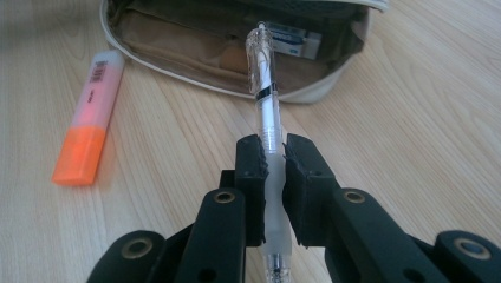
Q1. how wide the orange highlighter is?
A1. 0.023 metres.

